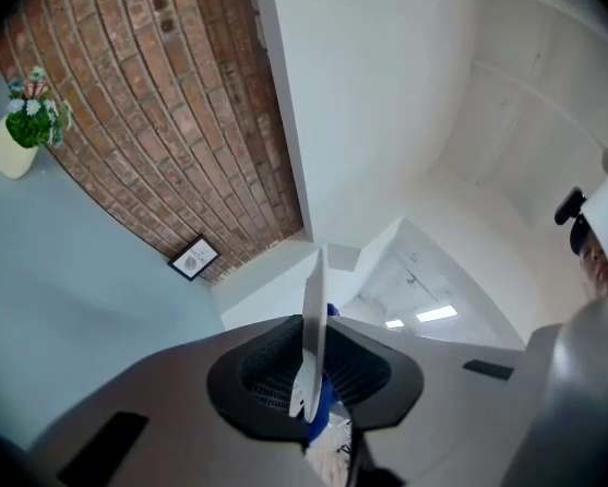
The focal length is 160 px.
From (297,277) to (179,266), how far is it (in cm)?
69.7

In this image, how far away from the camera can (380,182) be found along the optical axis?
37.91 inches

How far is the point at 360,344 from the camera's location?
0.227ft

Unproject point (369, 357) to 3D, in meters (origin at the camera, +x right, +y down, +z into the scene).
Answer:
(0.029, 0.052, 0.064)

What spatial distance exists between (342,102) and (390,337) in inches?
25.36

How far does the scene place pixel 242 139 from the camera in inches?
19.38

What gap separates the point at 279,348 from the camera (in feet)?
0.266

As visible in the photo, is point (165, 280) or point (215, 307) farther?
point (215, 307)

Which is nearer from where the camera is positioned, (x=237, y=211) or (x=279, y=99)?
(x=279, y=99)

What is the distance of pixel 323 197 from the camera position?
756mm

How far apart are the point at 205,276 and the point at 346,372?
0.990 m

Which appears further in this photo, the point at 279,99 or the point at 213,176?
the point at 213,176

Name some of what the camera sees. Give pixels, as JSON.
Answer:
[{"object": "plate", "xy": [312, 304]}]

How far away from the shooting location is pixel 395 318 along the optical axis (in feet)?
12.772

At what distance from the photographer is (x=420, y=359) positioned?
5.2 centimetres

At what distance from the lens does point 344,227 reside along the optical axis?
1044 millimetres

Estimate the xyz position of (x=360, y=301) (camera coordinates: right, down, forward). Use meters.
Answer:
(1.672, 1.749, 4.607)

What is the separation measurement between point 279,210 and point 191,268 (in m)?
0.520
